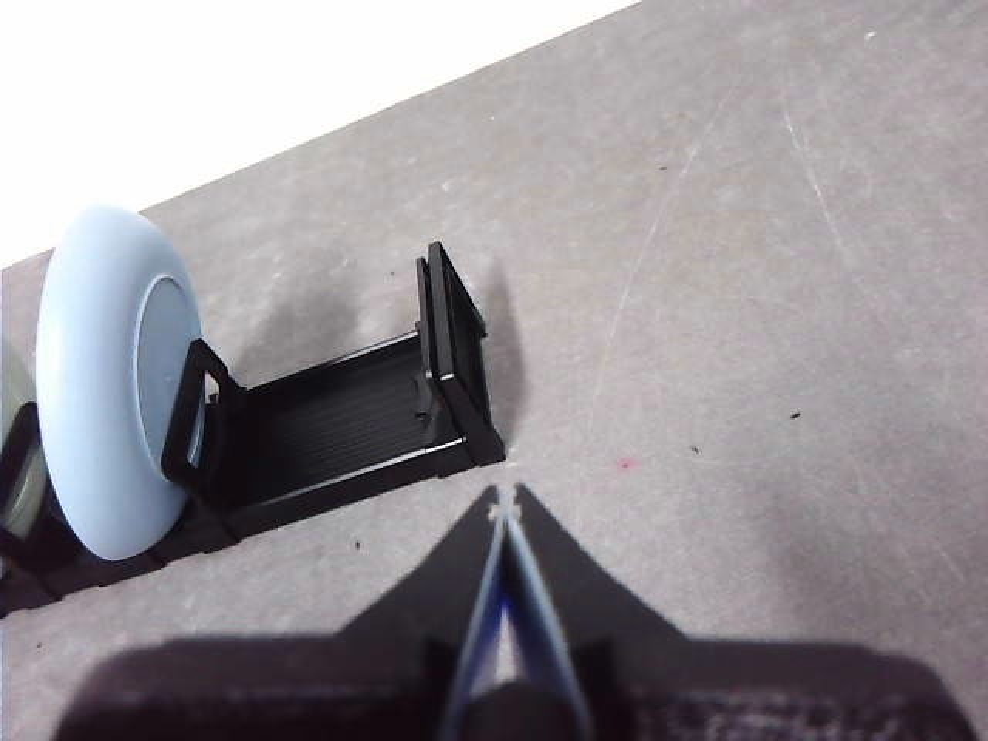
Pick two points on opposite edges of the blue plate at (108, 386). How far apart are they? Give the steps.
Physical size ≈ 18.0 cm
Opposite edges: (97, 556), (130, 212)
Apparent size = sqrt((130 - 97)^2 + (556 - 212)^2) = 346 px
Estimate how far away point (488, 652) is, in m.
0.106
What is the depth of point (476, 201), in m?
0.582
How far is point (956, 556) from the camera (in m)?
0.291
